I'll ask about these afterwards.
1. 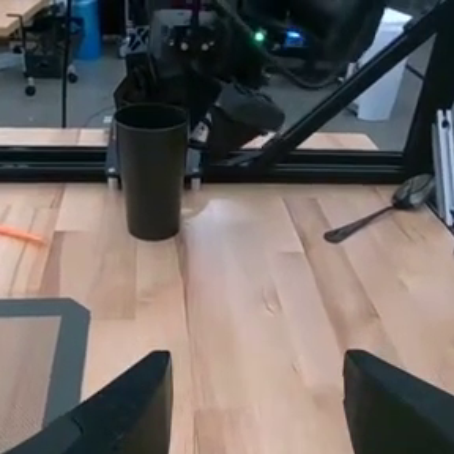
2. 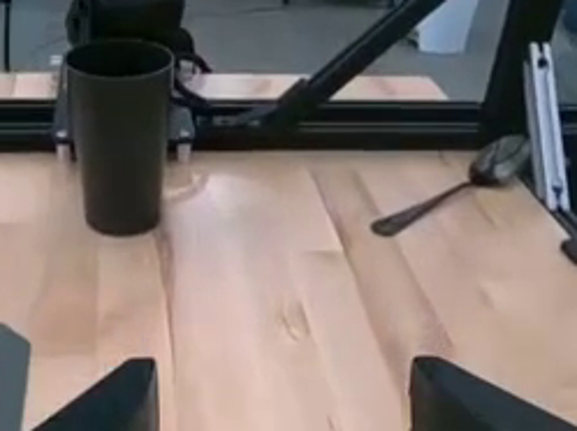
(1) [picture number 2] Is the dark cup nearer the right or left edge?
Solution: left
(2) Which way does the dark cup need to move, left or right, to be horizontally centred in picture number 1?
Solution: right
